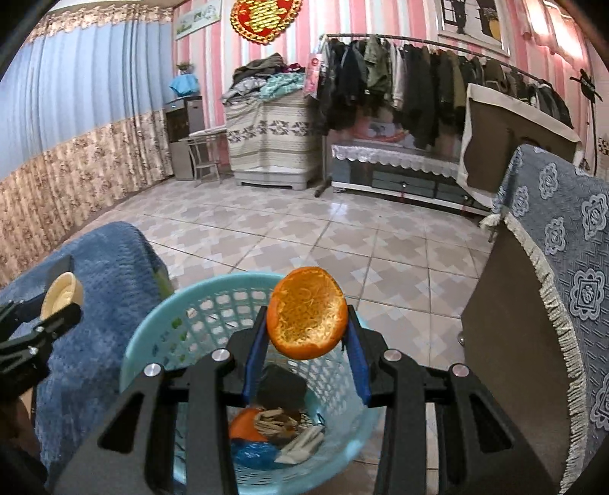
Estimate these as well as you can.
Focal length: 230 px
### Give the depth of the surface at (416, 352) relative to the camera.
27.4 inches.

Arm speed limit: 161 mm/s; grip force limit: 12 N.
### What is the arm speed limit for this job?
161 mm/s

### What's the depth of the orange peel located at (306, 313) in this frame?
4.0 inches.

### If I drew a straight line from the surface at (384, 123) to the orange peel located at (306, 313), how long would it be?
83.8 inches.

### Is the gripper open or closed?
It is partly closed, with its fingers holding an item between them.

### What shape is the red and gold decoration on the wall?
A heart

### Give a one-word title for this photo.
Tidying

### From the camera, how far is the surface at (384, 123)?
69.4 inches.

